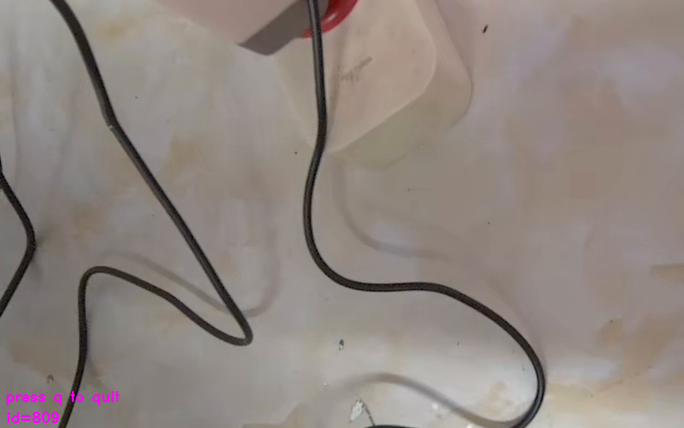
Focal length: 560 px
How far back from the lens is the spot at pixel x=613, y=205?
approximately 5.9 inches
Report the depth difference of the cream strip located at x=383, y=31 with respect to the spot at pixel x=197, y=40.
approximately -2.9 inches
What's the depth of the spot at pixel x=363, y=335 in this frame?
approximately 7.4 inches
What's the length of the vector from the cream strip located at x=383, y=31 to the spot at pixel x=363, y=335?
approximately 3.5 inches
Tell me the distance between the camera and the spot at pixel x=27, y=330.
approximately 10.7 inches
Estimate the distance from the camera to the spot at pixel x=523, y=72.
approximately 6.5 inches
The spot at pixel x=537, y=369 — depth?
approximately 6.1 inches
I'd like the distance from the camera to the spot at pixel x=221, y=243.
approximately 8.7 inches
